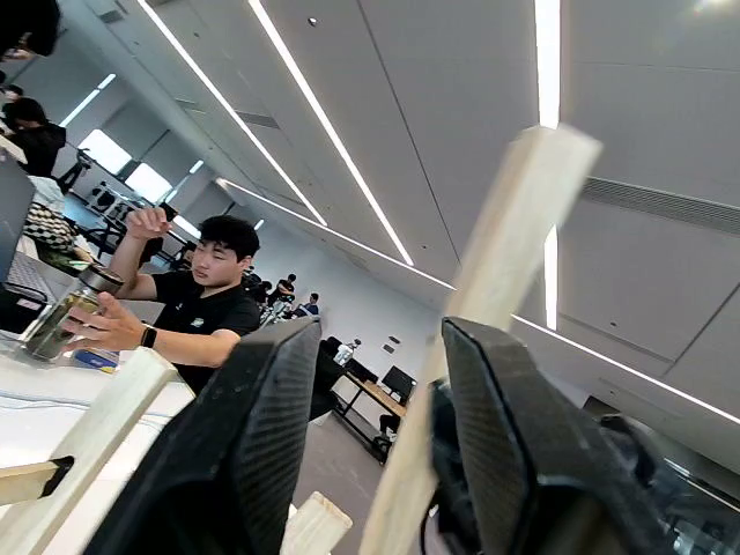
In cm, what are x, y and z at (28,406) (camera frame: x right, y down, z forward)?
(-50.6, 14.9, 50.1)

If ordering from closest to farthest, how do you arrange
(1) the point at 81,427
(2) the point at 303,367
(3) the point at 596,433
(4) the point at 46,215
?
(3) the point at 596,433
(2) the point at 303,367
(1) the point at 81,427
(4) the point at 46,215

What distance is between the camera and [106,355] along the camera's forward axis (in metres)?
0.76

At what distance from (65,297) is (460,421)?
31.86 inches

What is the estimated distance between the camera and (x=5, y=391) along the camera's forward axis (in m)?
0.49

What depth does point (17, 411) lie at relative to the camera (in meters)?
0.48

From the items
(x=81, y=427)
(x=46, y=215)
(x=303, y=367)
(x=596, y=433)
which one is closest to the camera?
(x=596, y=433)

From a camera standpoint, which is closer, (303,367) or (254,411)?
(254,411)

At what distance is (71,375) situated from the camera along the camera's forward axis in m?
0.65

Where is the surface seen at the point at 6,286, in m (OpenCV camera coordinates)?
(-0.659, -0.030, 0.614)

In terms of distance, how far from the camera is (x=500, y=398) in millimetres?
60

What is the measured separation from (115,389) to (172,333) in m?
0.60

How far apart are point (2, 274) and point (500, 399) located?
911mm

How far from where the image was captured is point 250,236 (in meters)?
1.16

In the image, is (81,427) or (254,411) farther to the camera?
(81,427)

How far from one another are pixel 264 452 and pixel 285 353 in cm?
1.9

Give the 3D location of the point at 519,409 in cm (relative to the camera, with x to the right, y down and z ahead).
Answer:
(2.3, 1.7, 5.7)

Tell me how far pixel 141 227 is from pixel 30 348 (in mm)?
415

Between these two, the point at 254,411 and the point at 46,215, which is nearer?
the point at 254,411

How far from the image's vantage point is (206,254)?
1.11 m

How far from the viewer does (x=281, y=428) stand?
0.07m

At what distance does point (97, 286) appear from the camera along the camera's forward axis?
653 mm

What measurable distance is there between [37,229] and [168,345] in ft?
2.57
